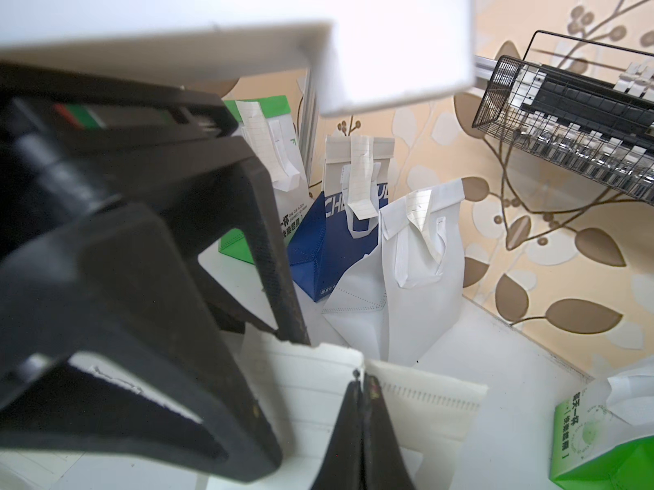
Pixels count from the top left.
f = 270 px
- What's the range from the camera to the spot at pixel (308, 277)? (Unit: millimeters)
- 512 millimeters
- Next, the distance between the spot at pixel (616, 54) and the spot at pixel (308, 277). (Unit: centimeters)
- 59.2 centimeters
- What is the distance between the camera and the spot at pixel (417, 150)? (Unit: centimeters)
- 61.4 centimeters
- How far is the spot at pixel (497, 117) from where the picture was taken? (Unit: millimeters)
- 364 millimeters
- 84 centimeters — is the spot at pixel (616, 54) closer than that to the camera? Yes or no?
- Yes
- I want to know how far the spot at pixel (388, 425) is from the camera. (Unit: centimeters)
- 7.3 centimeters
